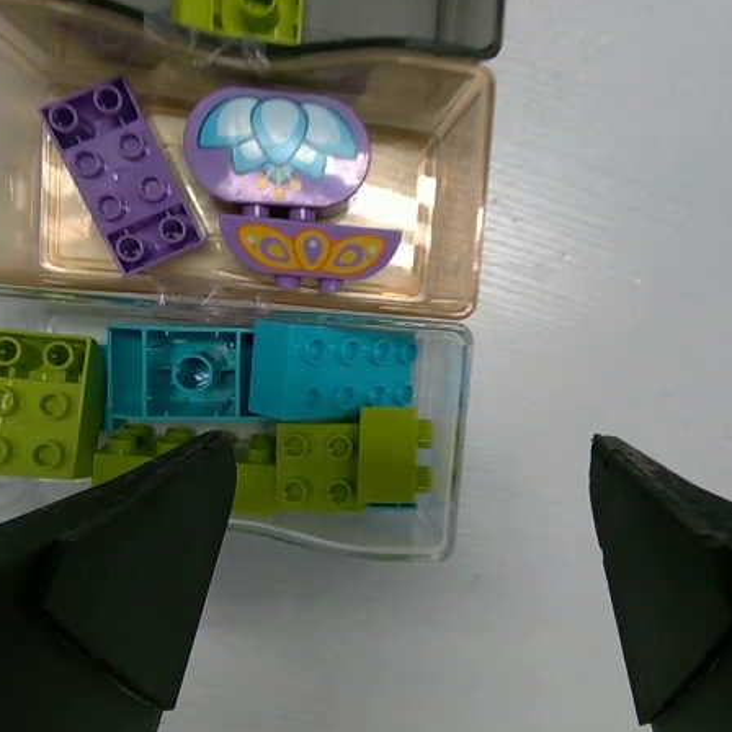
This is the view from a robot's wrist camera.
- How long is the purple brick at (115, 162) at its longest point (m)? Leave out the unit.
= 0.063
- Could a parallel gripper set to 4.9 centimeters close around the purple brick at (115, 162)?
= Yes.
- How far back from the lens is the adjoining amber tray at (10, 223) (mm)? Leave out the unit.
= 216
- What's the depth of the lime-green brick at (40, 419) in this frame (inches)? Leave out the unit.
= 8.1
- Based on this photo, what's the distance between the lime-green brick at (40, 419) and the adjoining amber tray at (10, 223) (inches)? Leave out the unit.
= 2.7
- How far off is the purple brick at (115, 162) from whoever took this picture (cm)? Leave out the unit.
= 22.3
